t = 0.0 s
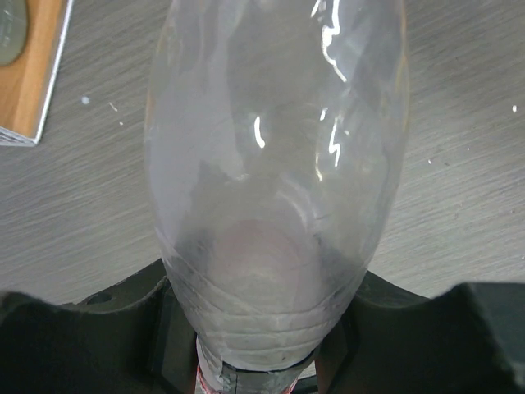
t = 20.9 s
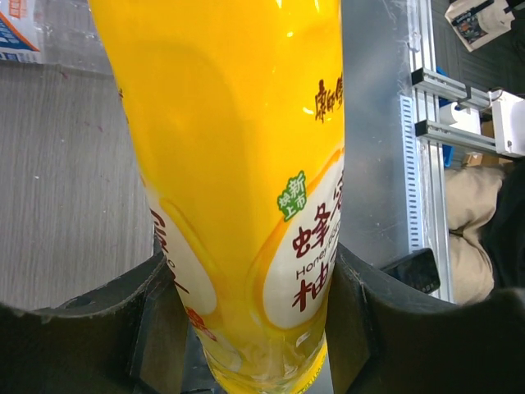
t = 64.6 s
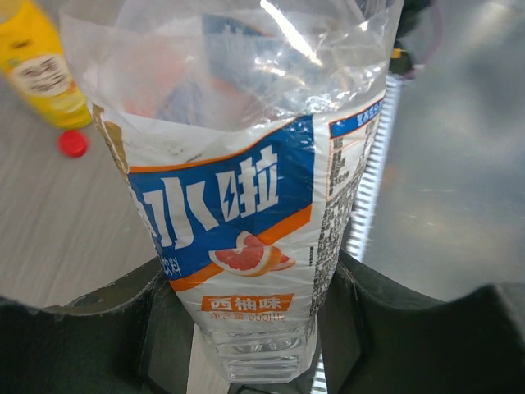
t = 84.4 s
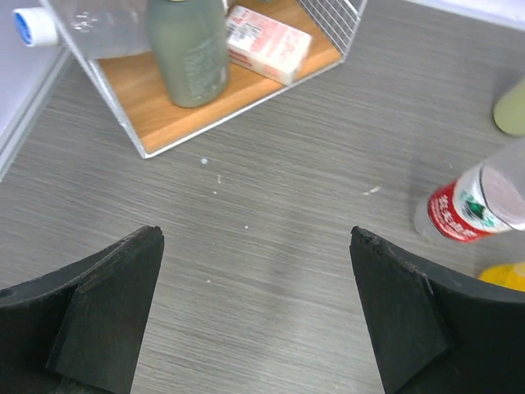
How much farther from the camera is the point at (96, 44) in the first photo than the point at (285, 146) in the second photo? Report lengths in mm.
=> 244
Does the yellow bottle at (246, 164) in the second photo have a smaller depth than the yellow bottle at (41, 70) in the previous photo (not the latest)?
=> Yes.
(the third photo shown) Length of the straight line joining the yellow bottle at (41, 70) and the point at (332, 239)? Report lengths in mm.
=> 311
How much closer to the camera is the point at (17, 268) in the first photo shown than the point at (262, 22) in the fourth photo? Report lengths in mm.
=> 55
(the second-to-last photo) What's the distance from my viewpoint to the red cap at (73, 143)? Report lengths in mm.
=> 374
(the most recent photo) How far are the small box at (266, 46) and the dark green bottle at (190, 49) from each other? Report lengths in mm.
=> 127
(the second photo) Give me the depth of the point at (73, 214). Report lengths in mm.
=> 361
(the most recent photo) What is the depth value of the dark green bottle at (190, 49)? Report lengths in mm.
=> 310
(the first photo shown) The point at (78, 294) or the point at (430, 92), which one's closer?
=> point at (430, 92)
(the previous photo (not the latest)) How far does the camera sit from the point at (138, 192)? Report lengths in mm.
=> 69
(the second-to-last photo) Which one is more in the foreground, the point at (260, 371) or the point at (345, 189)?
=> point at (345, 189)
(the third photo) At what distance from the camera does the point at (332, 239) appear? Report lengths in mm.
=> 81
